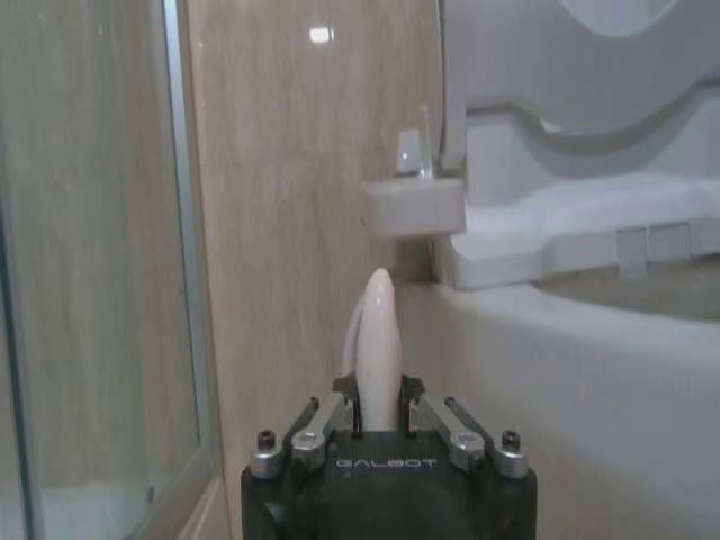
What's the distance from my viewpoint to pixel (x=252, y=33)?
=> Approximately 687 mm.
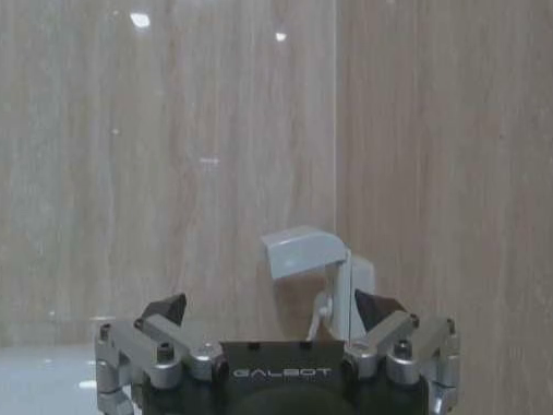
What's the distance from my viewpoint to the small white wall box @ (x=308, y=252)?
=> Approximately 466 mm.
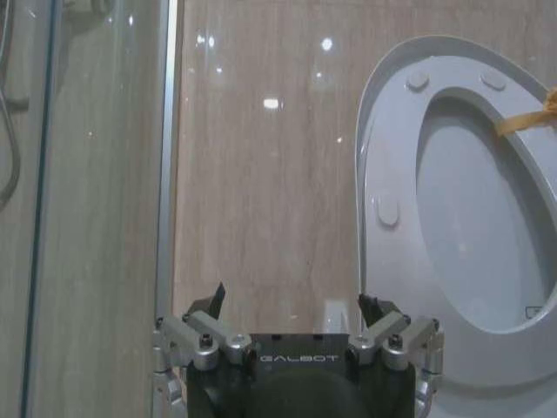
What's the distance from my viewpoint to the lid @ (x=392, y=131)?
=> Approximately 463 mm.
